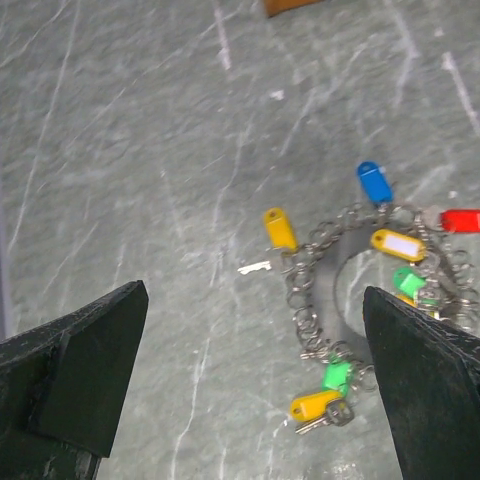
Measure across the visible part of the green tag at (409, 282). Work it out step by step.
Actual span ≈ 2.5 cm
Opposite edges: (396, 272), (418, 289)
Span in the image = √((418 - 396)² + (289 - 272)²) = 28 px
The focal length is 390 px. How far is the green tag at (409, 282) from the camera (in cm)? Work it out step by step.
Depth = focal length × actual span / span in the image = 390 × 2.5 / 28 = 34.8 cm
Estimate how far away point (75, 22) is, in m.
0.470
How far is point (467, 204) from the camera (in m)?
0.370
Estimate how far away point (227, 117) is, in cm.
41.9
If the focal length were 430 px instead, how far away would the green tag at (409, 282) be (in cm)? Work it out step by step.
Depth = focal length × actual span / span in the image = 430 × 2.5 / 28 = 38.4 cm
